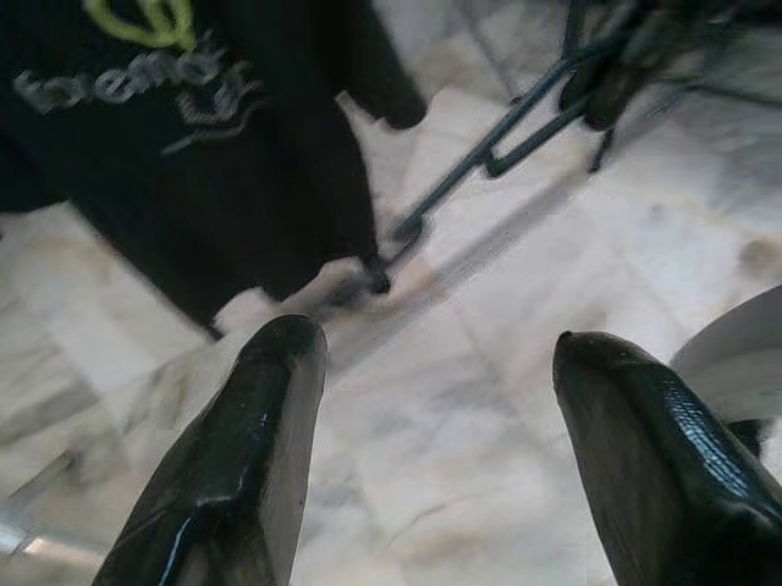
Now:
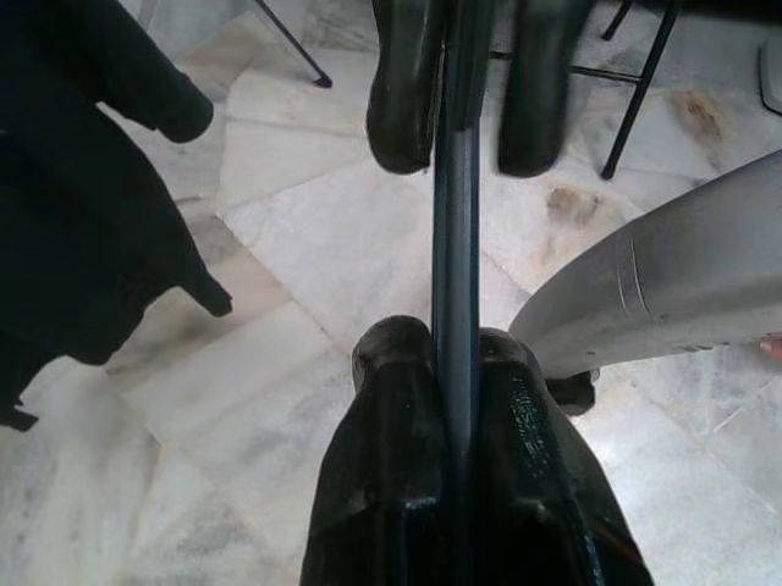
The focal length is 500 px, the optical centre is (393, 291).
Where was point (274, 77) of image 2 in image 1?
[471, 95]
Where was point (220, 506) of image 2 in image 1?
[346, 468]
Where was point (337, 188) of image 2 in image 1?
[511, 204]
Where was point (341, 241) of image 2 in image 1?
[504, 253]
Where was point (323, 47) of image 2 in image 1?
[522, 70]
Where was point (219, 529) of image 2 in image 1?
[341, 488]
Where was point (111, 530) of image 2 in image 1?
hidden
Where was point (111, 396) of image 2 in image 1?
hidden
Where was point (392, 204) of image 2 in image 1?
[562, 227]
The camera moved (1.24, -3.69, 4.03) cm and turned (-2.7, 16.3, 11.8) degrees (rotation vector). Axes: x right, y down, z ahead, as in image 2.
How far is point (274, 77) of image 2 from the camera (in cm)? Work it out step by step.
In image 1: (471, 95)
Lens distortion: small
Without the rotation = (471, 95) rotated by (2.7, -16.3, -11.8) degrees = (283, 68)
Parallax in x = 283 - 274 = 9 px, too small to triangulate
Estimated depth ≈ 107.6 cm
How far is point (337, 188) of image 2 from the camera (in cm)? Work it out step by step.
In image 1: (511, 204)
Lens distortion: small
Without the rotation = (511, 204) rotated by (2.7, -16.3, -11.8) degrees = (346, 174)
Parallax in y = 174 - 188 = -14 px
Pixels from centre = 174 - 291 = -117 px
Depth = (focal length · move down - pixels from centre · move ahead) / parallax = (500 · (-3.69) - (-117) · 4.03) / (-14) = (-1845 - (-471.51)) / (-14) = -1373.49 / (-14) = 98.1 cm
